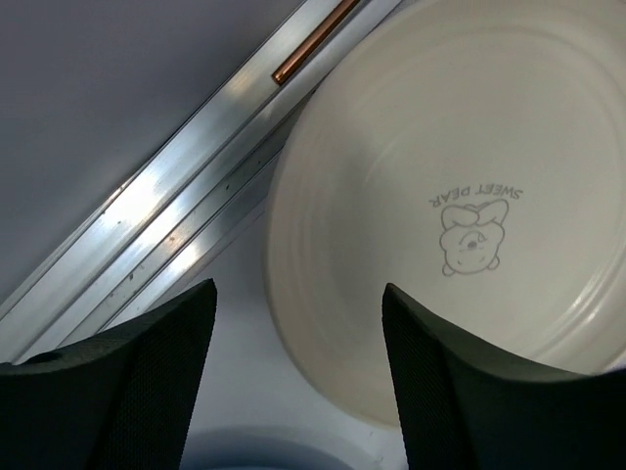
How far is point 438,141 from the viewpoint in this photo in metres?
0.168

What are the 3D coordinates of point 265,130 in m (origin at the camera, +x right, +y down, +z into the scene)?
(-0.019, -0.044, 0.156)

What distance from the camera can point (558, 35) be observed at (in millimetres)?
159

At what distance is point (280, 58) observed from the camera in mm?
150

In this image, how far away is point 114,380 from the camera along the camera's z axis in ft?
0.240

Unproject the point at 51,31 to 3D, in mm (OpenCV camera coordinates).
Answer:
(-92, -73, 135)

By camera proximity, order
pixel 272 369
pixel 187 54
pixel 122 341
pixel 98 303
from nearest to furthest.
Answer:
pixel 122 341 < pixel 187 54 < pixel 98 303 < pixel 272 369

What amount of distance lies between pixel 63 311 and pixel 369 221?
0.144 m

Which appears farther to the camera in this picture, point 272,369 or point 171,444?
point 272,369

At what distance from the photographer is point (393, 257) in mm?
183

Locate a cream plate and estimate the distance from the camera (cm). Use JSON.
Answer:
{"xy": [469, 196], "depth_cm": 17.8}

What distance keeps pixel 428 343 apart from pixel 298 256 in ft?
0.321

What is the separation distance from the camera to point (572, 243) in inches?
7.63

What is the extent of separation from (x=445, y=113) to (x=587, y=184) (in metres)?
0.084

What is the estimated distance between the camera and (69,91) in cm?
14.1

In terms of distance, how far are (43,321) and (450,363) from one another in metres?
0.178

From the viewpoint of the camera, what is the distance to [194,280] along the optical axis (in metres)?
0.174

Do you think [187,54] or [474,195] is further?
[474,195]
